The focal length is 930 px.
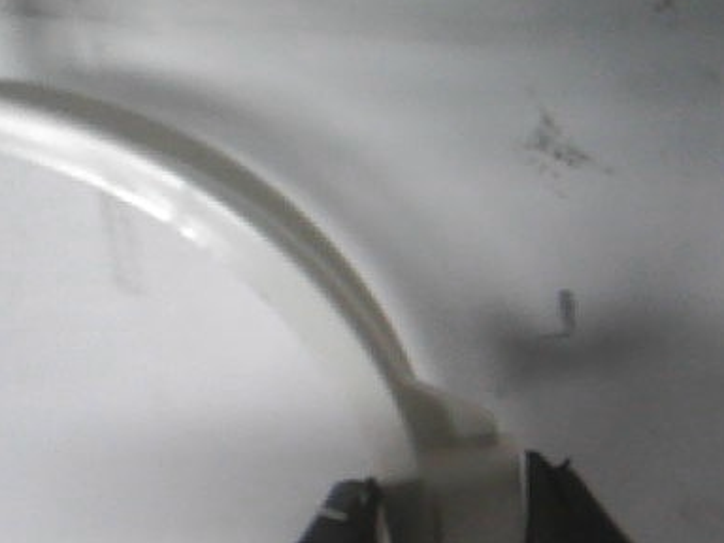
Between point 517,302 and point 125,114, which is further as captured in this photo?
point 517,302

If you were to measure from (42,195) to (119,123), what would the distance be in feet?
0.122

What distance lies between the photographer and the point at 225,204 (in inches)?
4.18

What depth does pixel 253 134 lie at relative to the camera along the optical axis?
0.136m

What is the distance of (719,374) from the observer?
0.138 metres

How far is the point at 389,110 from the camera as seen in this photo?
0.133 meters

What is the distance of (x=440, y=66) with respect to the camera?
0.429 ft

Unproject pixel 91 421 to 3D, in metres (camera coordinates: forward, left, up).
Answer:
(0.150, 0.042, -0.024)

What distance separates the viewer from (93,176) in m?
0.108

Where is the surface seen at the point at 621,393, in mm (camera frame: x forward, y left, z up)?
(139, -40, -19)

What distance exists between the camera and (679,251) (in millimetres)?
134

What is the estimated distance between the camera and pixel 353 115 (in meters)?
0.133

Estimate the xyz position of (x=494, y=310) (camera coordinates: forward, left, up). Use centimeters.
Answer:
(13.8, -2.0, -0.6)

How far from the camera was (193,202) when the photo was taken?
0.106 meters

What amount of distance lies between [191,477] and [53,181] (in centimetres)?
5.0

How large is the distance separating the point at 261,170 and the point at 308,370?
3.1cm

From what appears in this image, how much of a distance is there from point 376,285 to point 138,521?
5.6 cm

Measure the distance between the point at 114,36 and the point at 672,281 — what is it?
87 mm

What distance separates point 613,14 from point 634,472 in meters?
0.069
